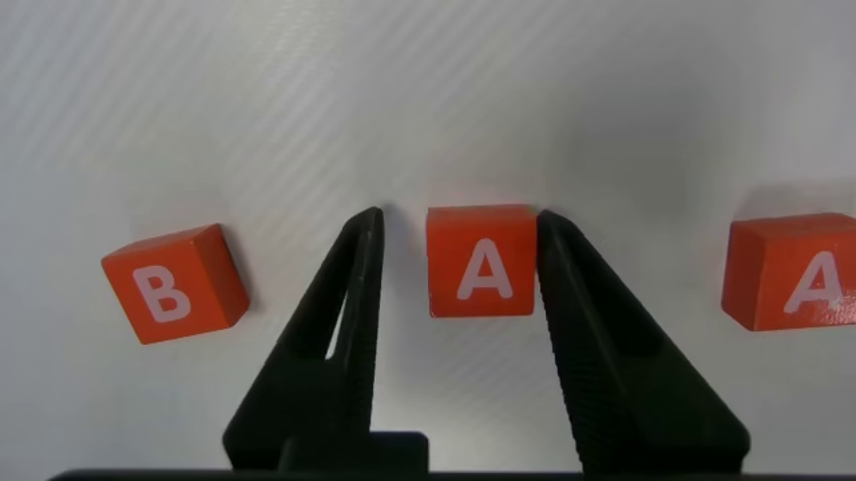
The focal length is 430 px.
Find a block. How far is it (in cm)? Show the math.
Pixel: (483, 261)
Endpoints: (481, 206), (481, 315)
Size in pixels = 315 - 206 = 109 px
Physical size ≈ 3.1 cm
Depth = focal length * physical size / size in pixels = 430 * 3.1 / 109 = 12.2 cm
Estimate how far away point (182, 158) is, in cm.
12.6
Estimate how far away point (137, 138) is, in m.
0.12
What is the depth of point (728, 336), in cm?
13.8
